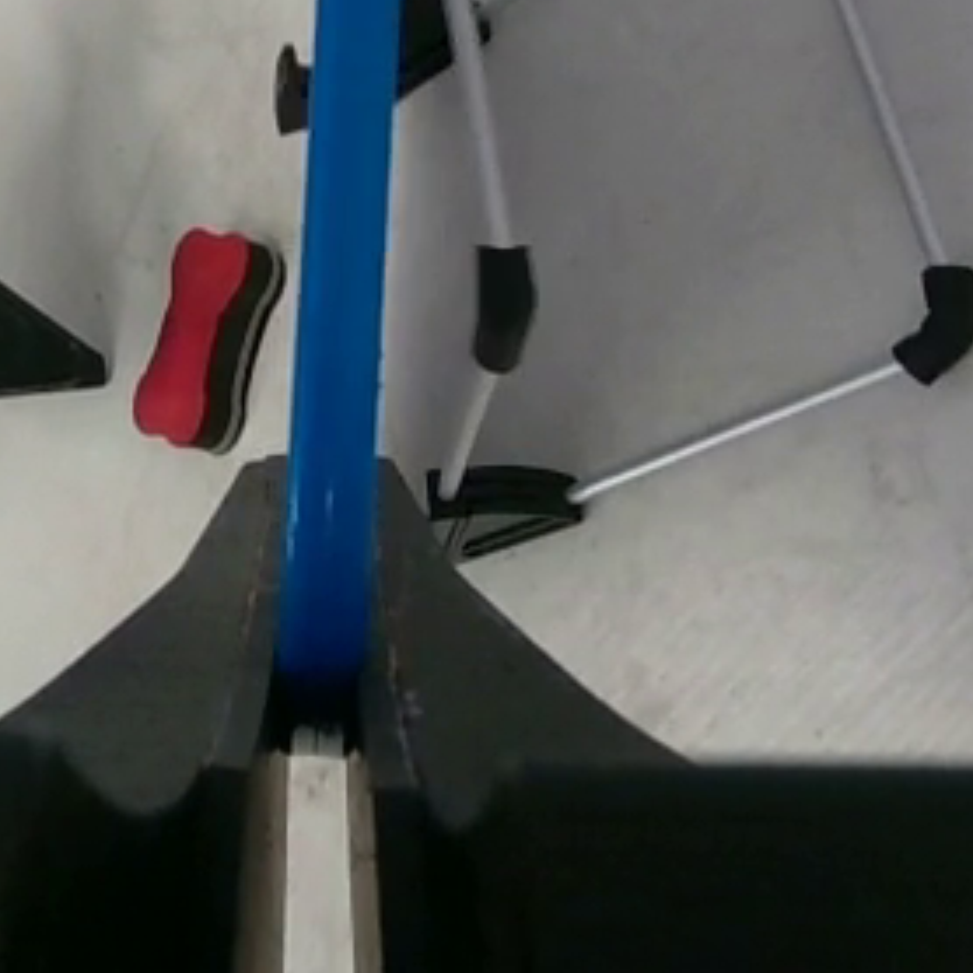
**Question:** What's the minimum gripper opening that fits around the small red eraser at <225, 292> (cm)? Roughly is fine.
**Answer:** 3 cm

